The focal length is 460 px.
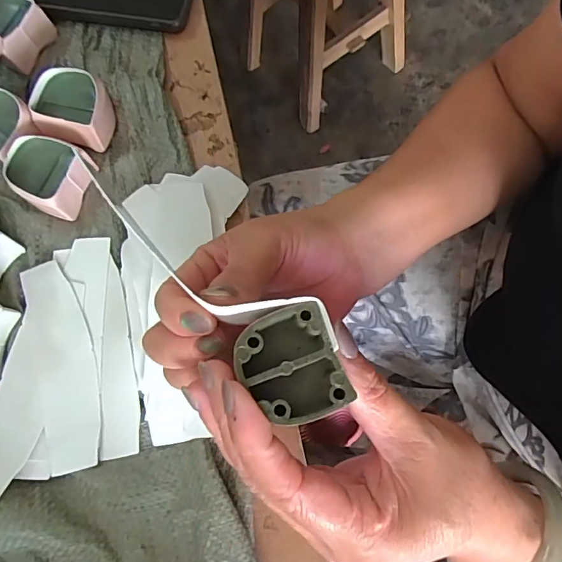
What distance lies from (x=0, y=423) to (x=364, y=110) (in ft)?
3.445

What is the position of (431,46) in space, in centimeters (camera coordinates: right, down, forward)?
(37.4, -57.9, 116.9)

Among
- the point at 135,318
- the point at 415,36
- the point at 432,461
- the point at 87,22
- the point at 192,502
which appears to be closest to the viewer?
the point at 432,461

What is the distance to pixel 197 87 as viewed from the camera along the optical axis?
0.356 metres

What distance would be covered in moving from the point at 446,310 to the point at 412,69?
923 mm

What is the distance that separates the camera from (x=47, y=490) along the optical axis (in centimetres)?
27.6

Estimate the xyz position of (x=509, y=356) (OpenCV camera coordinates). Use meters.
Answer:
(0.172, 0.056, 0.342)

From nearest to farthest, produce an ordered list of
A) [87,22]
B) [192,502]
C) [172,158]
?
1. [192,502]
2. [172,158]
3. [87,22]

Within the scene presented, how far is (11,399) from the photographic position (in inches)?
11.33

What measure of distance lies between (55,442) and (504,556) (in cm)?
25.3

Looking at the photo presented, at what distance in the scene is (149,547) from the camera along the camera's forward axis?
264mm

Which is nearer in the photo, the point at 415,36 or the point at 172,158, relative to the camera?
the point at 172,158

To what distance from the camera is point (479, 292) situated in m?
0.392

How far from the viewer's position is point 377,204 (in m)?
0.274

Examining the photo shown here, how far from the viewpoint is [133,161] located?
12.96 inches

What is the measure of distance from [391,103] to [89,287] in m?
1.009

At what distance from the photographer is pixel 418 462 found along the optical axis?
0.182 metres

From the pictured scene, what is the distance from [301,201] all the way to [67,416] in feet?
0.856

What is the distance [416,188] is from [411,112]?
931 mm

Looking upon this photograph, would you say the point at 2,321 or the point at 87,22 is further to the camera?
the point at 87,22

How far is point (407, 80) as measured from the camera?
3.770 feet

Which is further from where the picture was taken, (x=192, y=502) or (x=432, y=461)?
(x=192, y=502)

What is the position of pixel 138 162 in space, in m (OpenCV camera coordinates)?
(-0.099, -0.082, 0.329)
